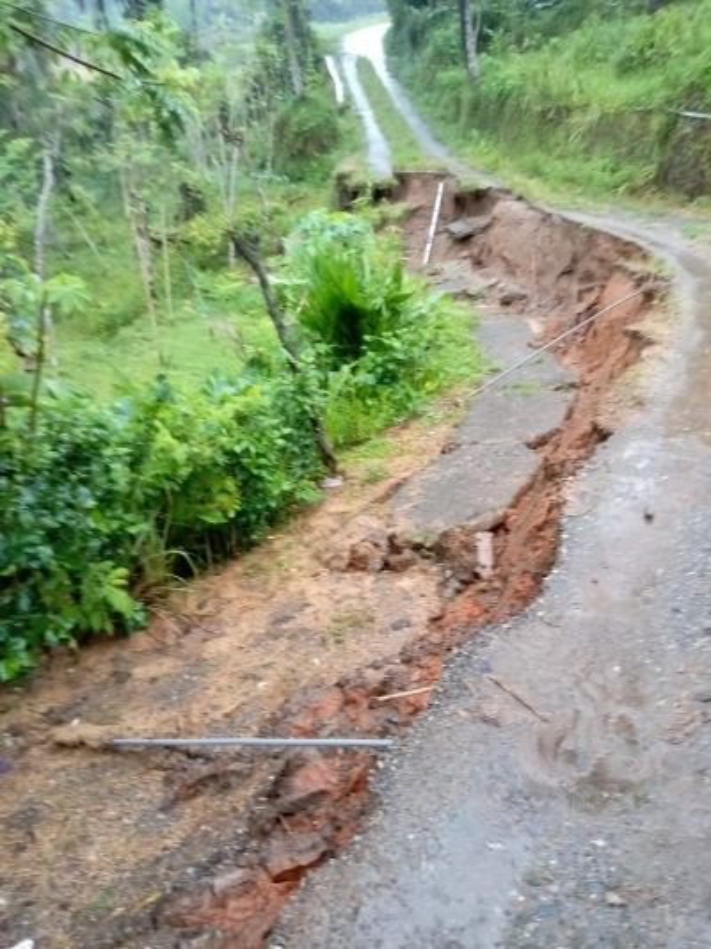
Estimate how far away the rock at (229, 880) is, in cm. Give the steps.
Opposite edges: (211, 889), (251, 871)
Actual size ≈ 16.9 cm
Size in pixels = √((251 - 211)² + (889 - 871)²) = 44 px
Focal length ≈ 920 px
Distance = focal length · actual size / size in pixels = 920 · 16.9 / 44 = 353.4 cm
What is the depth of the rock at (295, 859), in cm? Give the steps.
Opposite edges: (264, 853), (325, 853)
Actual size ≈ 24.6 cm
Size in pixels = 325 - 264 = 61 px
Distance = focal length · actual size / size in pixels = 920 · 24.6 / 61 = 371.0 cm
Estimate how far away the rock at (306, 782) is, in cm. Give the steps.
Opposite edges: (275, 802), (336, 768)
Actual size ≈ 30.2 cm
Size in pixels = √((336 - 275)² + (802 - 768)²) = 70 px
Distance = focal length · actual size / size in pixels = 920 · 30.2 / 70 = 396.9 cm
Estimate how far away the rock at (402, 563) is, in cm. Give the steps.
Opposite edges: (385, 566), (417, 558)
Actual size ≈ 21.0 cm
Size in pixels = √((417 - 385)² + (566 - 558)²) = 33 px
Distance = focal length · actual size / size in pixels = 920 · 21.0 / 33 = 585.5 cm
